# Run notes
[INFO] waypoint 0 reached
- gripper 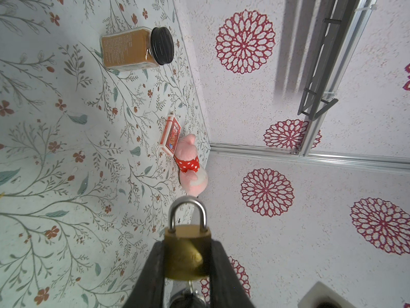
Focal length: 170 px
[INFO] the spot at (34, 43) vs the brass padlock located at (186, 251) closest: the brass padlock located at (186, 251)
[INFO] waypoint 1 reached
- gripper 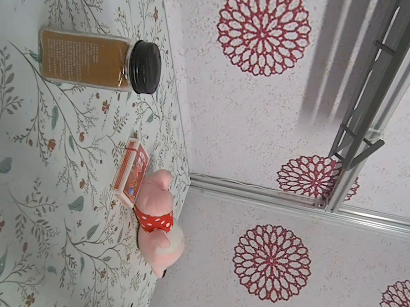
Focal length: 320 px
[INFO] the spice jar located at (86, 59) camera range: 30.0 centimetres
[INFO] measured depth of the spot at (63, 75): 31.0 centimetres
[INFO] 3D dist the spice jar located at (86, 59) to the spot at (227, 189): 71.2 centimetres
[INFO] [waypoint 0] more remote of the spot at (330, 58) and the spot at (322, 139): the spot at (322, 139)
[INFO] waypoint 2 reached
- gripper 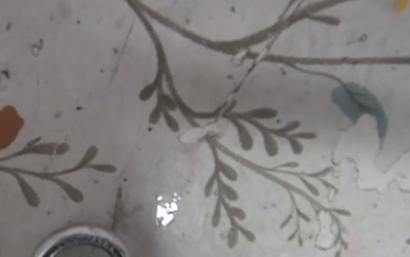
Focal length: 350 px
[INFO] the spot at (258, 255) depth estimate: 10.7 centimetres
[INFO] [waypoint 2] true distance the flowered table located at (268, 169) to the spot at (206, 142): 2.0 centimetres
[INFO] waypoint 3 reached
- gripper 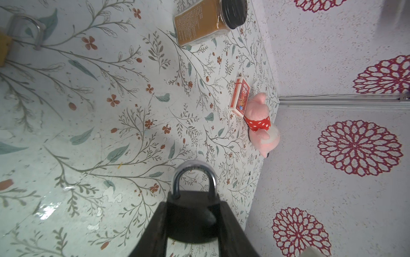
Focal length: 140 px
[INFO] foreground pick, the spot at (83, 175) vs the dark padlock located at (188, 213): the dark padlock located at (188, 213)
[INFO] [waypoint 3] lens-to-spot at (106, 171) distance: 18.9 centimetres
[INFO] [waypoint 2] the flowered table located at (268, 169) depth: 10.1 centimetres
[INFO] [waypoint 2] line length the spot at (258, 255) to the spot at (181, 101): 5.0 centimetres
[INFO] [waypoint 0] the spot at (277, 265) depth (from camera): 62.3 centimetres
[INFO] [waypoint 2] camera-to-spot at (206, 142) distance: 9.2 centimetres
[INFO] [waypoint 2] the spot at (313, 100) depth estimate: 10.1 centimetres
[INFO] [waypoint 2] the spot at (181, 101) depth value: 8.6 centimetres
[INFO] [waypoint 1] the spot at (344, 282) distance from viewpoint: 80.4 centimetres
